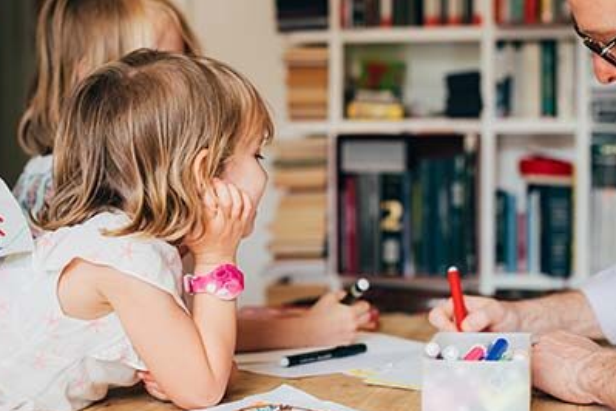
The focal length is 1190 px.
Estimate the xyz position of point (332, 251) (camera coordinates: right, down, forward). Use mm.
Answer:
(77, 142, 3718)

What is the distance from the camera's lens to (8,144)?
6.26 metres

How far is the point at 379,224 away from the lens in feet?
12.1

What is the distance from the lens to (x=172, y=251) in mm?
1439

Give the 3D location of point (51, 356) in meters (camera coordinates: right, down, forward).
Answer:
(-0.30, 0.18, 1.42)

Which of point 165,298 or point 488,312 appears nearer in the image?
point 165,298

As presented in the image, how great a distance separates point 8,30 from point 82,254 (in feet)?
16.8

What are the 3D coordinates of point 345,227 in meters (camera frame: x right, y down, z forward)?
(0.12, 0.07, 3.72)

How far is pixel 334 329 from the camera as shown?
70.9 inches

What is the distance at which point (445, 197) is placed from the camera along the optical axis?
3.67 m

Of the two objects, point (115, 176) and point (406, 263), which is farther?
point (406, 263)

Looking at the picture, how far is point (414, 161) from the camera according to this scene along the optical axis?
378cm

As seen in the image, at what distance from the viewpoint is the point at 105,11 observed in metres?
2.04

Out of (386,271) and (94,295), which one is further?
(386,271)

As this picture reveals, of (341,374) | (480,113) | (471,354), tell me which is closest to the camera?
(471,354)

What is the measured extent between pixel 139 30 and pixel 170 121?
596 millimetres

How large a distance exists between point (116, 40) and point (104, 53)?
1.2 inches

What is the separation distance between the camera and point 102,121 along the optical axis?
4.91 ft

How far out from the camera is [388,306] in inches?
109

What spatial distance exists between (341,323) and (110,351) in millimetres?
487

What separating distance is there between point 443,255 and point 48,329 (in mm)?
2369

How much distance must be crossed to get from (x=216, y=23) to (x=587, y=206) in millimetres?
1381

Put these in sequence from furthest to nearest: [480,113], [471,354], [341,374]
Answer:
[480,113], [341,374], [471,354]
